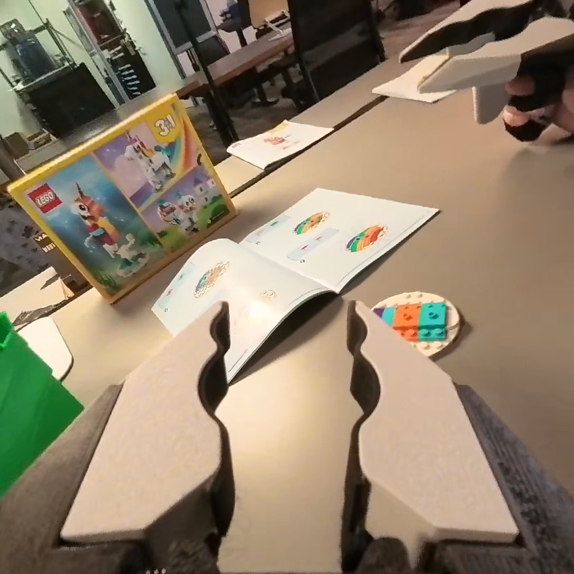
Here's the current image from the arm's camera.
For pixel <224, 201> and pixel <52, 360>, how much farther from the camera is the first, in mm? Depth difference is 105 mm.
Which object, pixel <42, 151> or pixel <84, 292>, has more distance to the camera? Pixel <42, 151>, by depth.
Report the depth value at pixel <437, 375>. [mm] 94 mm from the camera.
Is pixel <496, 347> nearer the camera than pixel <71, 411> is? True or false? True
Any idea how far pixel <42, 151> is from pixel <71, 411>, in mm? Around 2611 mm, point to point.
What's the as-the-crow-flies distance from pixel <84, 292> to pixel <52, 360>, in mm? 129 mm or so.
